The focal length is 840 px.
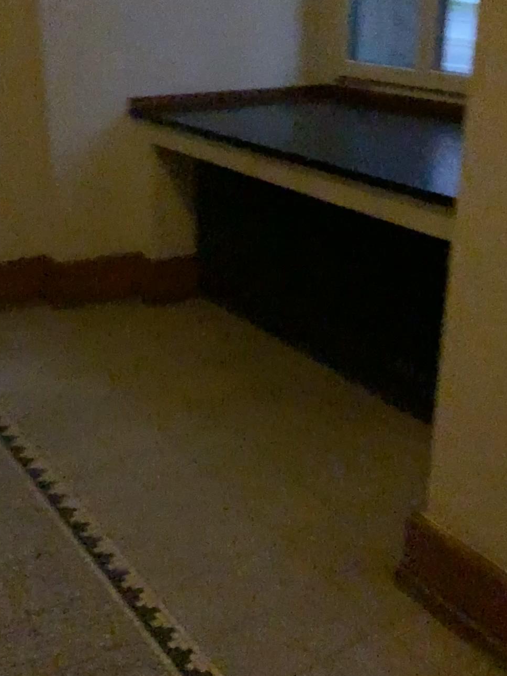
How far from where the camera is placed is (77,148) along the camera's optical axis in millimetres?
3695

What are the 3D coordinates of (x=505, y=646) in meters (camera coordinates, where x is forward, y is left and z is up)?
(1.98, -0.56, -0.69)

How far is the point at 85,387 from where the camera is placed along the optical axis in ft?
10.4

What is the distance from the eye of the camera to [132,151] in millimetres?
3812

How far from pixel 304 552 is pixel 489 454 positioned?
66 cm

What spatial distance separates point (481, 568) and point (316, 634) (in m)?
0.42

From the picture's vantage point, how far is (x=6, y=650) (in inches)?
78.2

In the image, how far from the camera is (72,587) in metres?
2.19

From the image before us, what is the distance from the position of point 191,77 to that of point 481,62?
2.36m

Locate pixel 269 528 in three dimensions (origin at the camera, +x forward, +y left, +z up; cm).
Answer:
(244, -4, -54)

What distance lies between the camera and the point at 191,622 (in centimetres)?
209

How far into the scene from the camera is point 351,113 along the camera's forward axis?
13.3ft

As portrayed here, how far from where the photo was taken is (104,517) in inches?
96.7

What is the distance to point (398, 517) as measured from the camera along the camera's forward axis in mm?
2504

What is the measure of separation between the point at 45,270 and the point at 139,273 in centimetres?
44

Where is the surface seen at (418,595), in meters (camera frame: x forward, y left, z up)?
(2.17, -0.41, -0.64)

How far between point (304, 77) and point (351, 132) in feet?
1.26
